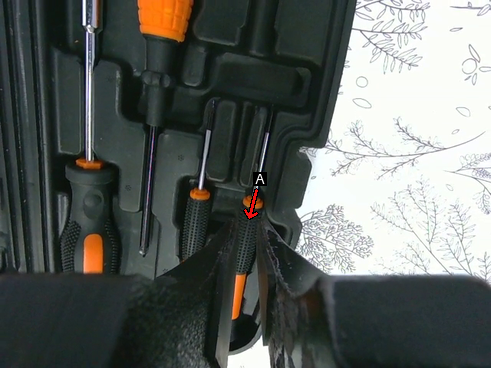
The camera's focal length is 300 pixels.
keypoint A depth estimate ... 17.2 centimetres
